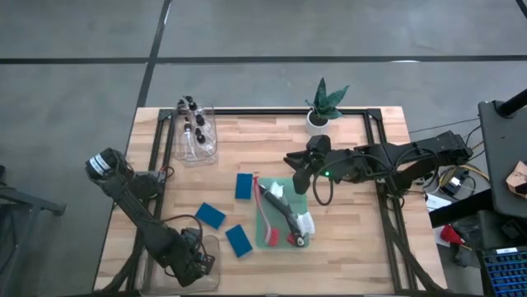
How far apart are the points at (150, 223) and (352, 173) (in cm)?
49.5
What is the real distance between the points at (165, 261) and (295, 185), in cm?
38.2
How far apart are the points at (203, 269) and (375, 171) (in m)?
0.552
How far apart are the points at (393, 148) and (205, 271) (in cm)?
61.0
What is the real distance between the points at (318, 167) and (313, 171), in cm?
2.0
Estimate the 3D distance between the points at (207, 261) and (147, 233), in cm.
22.0
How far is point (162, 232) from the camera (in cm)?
65.0
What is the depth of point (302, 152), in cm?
72.2
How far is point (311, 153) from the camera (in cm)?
62.0
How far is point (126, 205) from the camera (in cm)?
63.0
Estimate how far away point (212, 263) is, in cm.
77.7
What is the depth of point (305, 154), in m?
0.716
